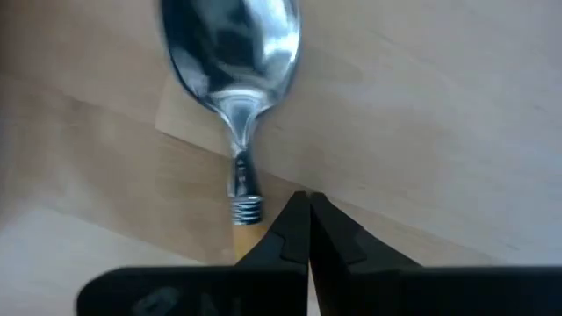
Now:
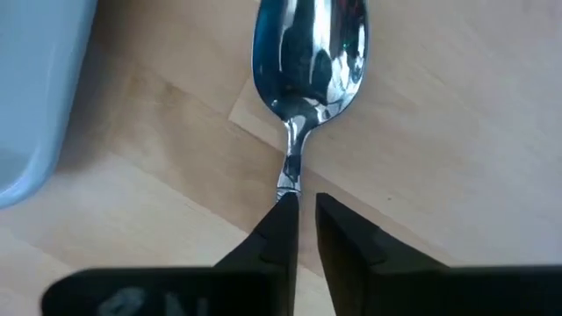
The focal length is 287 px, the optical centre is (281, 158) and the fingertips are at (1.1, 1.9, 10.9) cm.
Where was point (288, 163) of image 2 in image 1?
[243, 163]
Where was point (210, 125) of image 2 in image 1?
[133, 139]
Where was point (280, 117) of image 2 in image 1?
[215, 111]
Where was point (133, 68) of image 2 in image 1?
[21, 87]
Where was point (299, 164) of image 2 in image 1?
[253, 165]
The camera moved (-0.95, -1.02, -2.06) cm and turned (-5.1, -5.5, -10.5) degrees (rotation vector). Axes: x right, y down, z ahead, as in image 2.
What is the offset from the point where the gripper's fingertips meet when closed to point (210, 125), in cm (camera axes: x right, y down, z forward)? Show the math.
Match in image 1: (133, 139)
Lens distortion: small
With the camera's turn undone = (133, 139) rotated by (5.1, 5.5, 10.5) degrees = (172, 91)
Shift in x = 172 - 210 = -38 px
Pixels from centre = 172 - 281 = -109 px
Depth = (focal length × move right - pixels from centre × move ahead) / shift = (287 × (-0.95) - (-109) × (-2.06)) / (-38) = (-272.65 - 224.54) / (-38) = -497.19 / (-38) = 13.1 cm
Right of the camera = (x - centre x) × depth / focal length = (210 - 281) × 13.1 / 287 = -3.2 cm
Down from the camera = (y - centre y) × depth / focal length = (125 - 158) × 13.1 / 287 = -1.5 cm
Offset = (right, down, depth) - fingertips = (-3.2, -1.5, 13.1) - (1.1, 1.9, 10.9) = (-4.3, -3.4, 2.2) cm
Would the fingertips close on that exact spot? no
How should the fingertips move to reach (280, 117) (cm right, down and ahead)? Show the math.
Match in image 1: (215, 111)
Lens distortion: small
With the camera's turn undone = (215, 111) rotated by (5.1, 5.5, 10.5) degrees = (254, 77)
Shift in y = 77 - 117 = -40 px
Pixels from centre = 77 - 158 = -81 px
Depth = (focal length × move down - pixels from centre × move ahead) / shift = (287 × (-1.02) - (-81) × (-2.06)) / (-40) = (-292.74 - 166.86) / (-40) = -459.6 / (-40) = 11.5 cm
Right of the camera = (x - centre x) × depth / focal length = (280 - 281) × 11.5 / 287 = 0.0 cm
Down from the camera = (y - centre y) × depth / focal length = (117 - 158) × 11.5 / 287 = -1.6 cm
Offset = (right, down, depth) - fingertips = (0.0, -1.6, 11.5) - (1.1, 1.9, 10.9) = (-1.1, -3.5, 0.6) cm
Would the fingertips close on that exact spot? no
